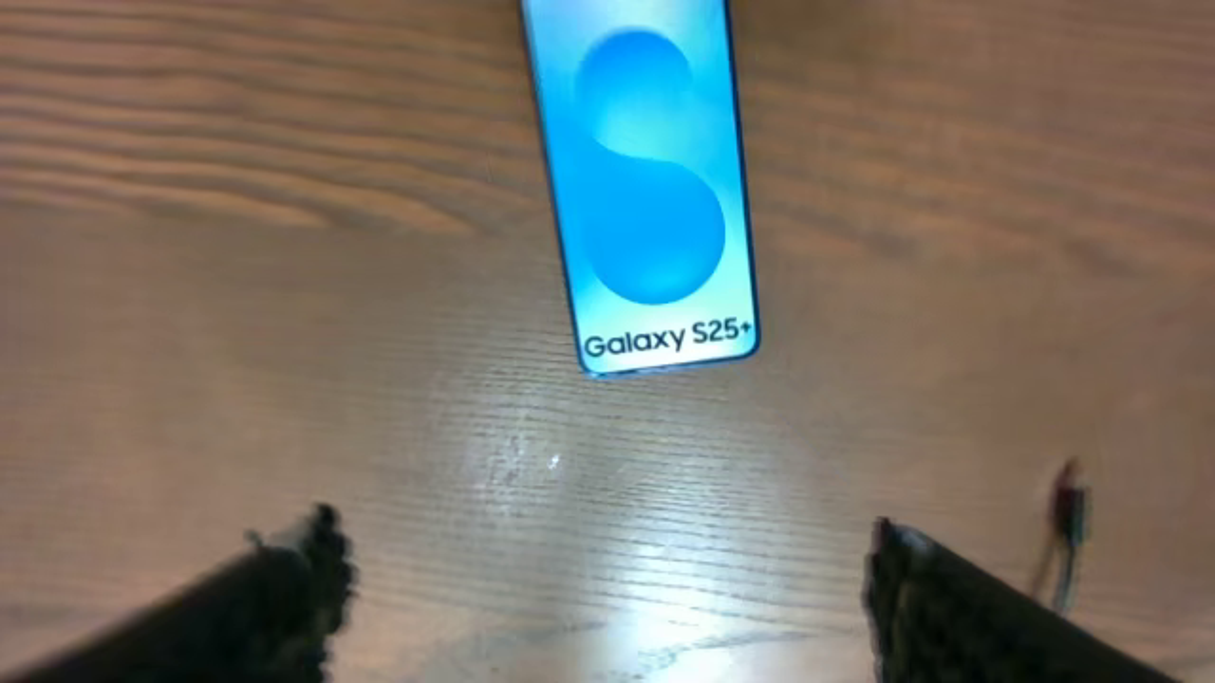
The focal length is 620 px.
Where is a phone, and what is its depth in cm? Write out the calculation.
Pixel: (631, 55)
Edges: (551, 190), (743, 165)
Size in the image = √((743 − 551)² + (190 − 165)²) = 194 px
Physical size ≈ 7.4 cm
Distance from the camera = focal length × physical size / size in the image = 620 × 7.4 / 194 = 23.6 cm
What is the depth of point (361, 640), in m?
0.296
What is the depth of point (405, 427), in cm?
27.0
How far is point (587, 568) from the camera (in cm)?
28.5
